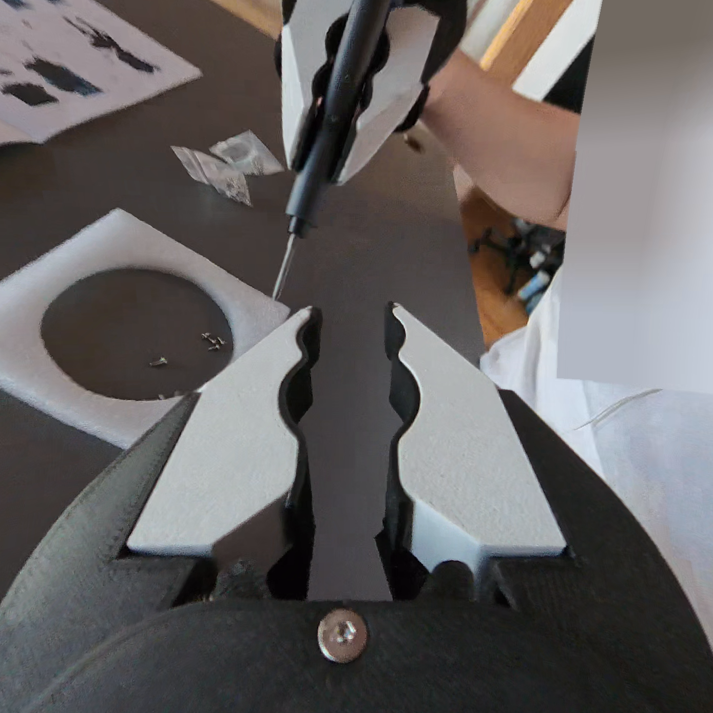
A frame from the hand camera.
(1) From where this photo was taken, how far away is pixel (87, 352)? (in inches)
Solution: About 7.9 in from the camera.
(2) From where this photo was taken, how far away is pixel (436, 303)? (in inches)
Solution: About 14.6 in from the camera.
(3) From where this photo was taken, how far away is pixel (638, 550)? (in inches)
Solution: About 2.5 in from the camera.
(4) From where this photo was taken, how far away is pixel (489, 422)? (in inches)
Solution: About 3.4 in from the camera.
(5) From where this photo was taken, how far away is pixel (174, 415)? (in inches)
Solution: About 3.5 in from the camera.
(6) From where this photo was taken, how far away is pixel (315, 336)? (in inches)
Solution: About 5.0 in from the camera.
